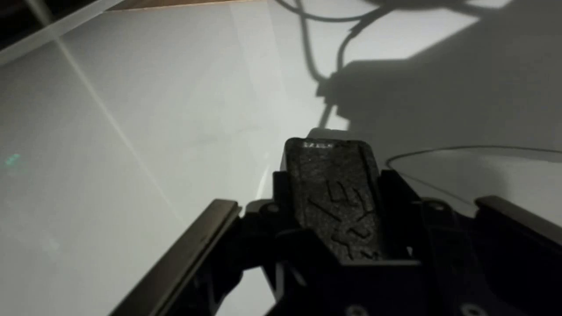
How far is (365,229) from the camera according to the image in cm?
14.0

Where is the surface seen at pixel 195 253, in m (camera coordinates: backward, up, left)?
(-0.096, -0.029, 0.026)

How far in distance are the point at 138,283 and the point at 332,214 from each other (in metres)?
0.085

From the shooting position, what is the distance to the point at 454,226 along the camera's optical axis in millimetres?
110

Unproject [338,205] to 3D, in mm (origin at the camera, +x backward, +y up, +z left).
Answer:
(-148, -22, -26)

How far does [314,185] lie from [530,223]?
0.083 meters

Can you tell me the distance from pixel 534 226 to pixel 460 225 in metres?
0.022

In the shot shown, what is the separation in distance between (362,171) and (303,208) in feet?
0.129

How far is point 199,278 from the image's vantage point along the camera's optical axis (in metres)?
0.089

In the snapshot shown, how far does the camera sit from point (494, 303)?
0.235 feet

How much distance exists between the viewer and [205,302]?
0.089 metres

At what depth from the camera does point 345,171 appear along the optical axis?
16.2 centimetres

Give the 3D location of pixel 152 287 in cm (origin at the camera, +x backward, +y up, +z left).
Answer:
(-8.3, -3.3, 3.3)

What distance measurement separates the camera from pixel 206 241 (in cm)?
10.2

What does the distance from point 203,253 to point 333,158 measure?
3.61 inches

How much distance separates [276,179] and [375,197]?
48mm

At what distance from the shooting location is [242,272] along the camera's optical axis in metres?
0.120

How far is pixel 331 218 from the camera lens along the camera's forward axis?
0.143 metres
